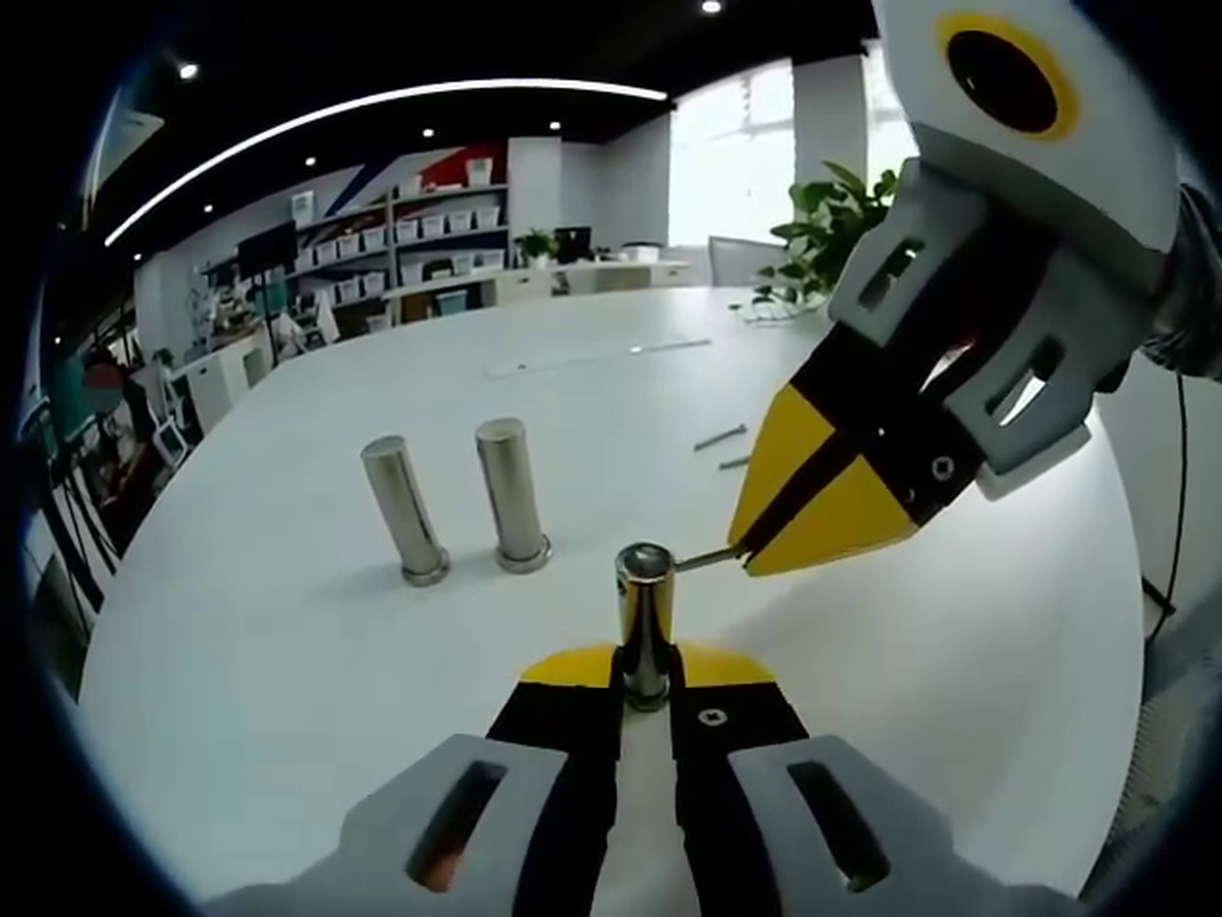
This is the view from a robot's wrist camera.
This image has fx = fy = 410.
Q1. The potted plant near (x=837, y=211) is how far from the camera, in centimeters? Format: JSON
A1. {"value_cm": 61}

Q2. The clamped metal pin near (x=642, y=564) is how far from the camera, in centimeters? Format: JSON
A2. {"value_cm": 9}

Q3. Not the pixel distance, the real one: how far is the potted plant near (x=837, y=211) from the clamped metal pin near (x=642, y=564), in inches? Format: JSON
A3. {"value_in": 33}

